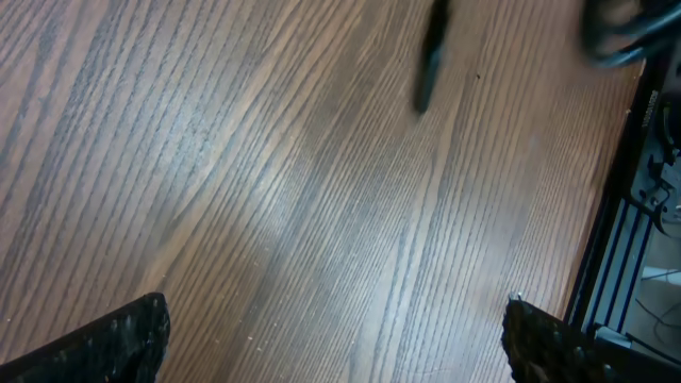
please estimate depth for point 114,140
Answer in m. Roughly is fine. 0.23 meters
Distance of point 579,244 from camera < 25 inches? yes
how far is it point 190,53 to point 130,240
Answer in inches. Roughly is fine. 5 inches
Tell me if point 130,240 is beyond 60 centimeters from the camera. no
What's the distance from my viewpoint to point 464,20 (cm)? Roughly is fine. 32 centimeters
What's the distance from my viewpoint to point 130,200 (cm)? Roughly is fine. 23 centimeters
